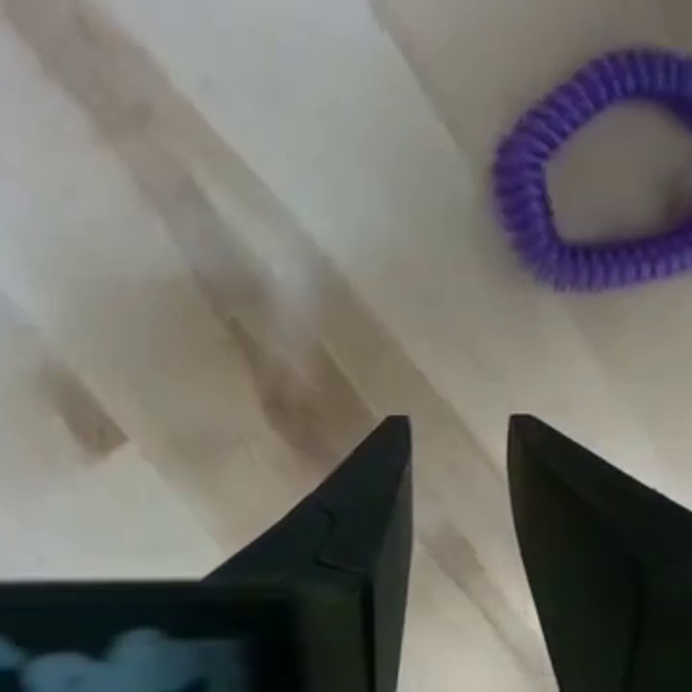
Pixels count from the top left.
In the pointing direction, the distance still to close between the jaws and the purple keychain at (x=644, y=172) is 3cm.
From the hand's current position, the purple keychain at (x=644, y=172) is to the right.
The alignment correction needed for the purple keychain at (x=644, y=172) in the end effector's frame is 3cm right and 4cm up.
